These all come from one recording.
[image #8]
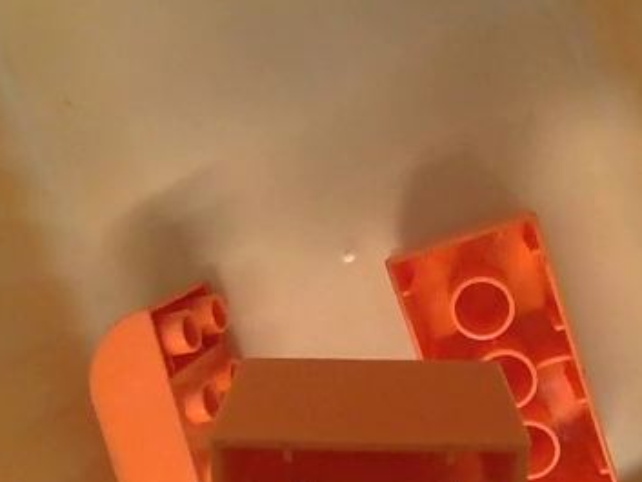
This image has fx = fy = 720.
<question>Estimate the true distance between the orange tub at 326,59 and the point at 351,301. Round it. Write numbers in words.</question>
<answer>Six centimetres</answer>
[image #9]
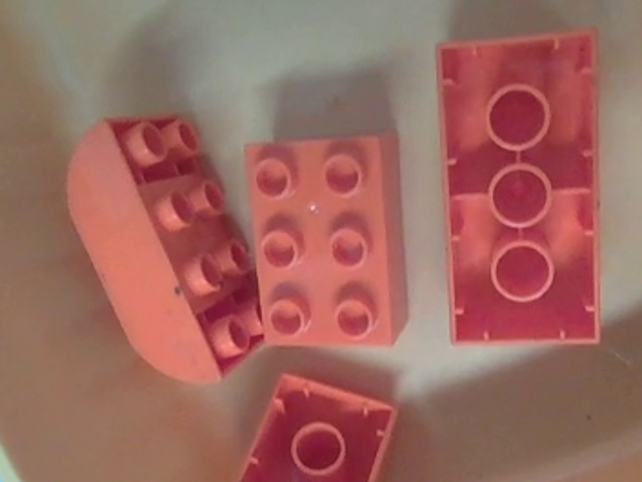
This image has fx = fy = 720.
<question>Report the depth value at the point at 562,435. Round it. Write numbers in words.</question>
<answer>Seventeen centimetres</answer>
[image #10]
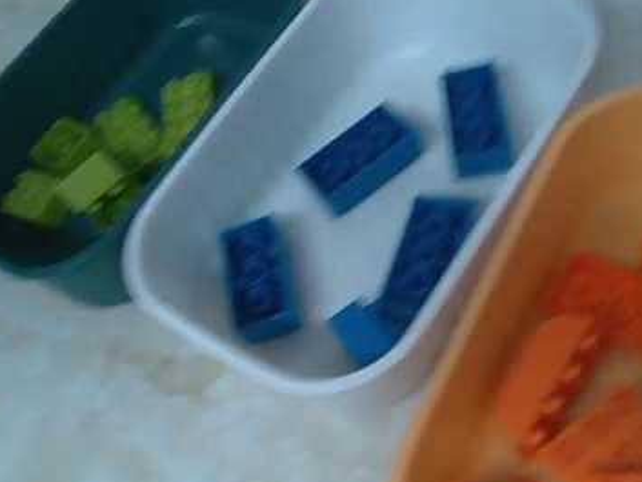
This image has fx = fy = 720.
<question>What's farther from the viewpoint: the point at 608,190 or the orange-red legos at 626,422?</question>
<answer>The point at 608,190</answer>
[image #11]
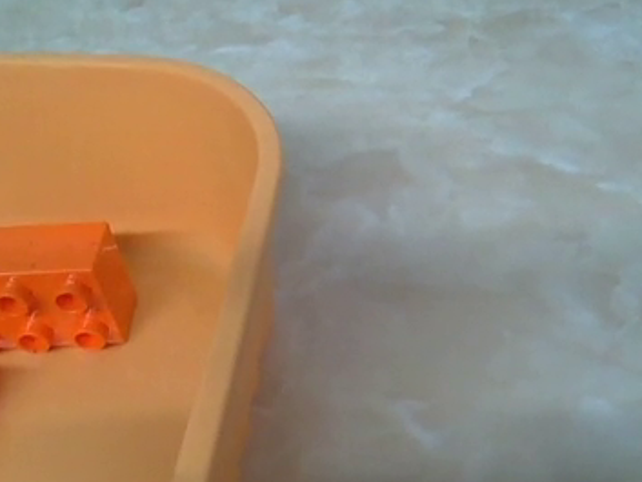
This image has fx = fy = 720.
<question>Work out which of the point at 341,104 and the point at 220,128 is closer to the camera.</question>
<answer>The point at 220,128</answer>
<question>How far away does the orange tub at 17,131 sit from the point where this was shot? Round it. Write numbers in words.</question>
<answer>Twenty-two centimetres</answer>
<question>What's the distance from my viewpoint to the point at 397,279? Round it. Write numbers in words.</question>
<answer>Twenty-three centimetres</answer>
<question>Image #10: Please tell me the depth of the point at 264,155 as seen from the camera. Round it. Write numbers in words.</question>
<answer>Forty-one centimetres</answer>
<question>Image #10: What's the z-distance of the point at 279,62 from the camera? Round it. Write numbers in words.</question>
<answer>Forty centimetres</answer>
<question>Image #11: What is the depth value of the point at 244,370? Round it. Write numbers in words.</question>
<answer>Fourteen centimetres</answer>
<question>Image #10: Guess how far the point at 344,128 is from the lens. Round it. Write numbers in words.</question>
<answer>Forty-three centimetres</answer>
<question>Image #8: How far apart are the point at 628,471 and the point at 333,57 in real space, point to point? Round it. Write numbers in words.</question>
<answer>Twelve centimetres</answer>
